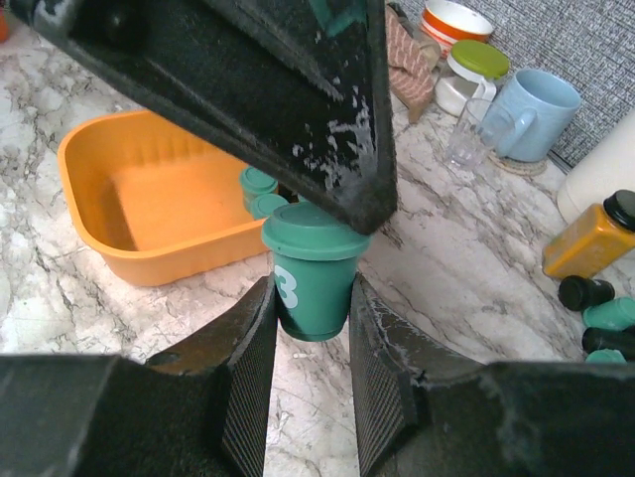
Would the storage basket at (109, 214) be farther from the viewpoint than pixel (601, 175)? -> no
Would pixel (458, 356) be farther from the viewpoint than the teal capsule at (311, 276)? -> no
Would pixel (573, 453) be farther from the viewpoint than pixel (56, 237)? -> no
